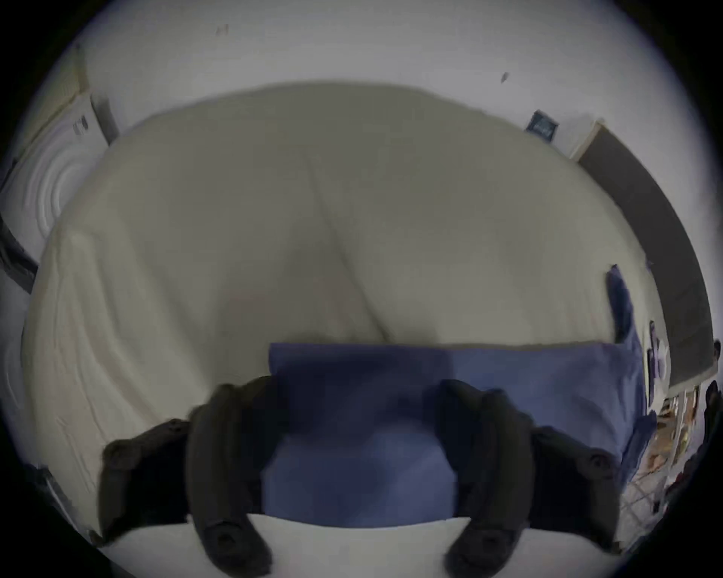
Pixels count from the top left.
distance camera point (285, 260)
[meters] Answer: It's about 0.135 meters away.
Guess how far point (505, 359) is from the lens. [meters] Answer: 0.134 meters, roughly.
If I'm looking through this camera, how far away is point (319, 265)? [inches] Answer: Looks like 5.4 inches.
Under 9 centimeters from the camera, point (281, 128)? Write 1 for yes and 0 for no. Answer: 0
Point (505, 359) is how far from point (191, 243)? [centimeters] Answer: ~26.1 centimeters
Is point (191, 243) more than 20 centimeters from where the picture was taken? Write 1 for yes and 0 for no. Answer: 0
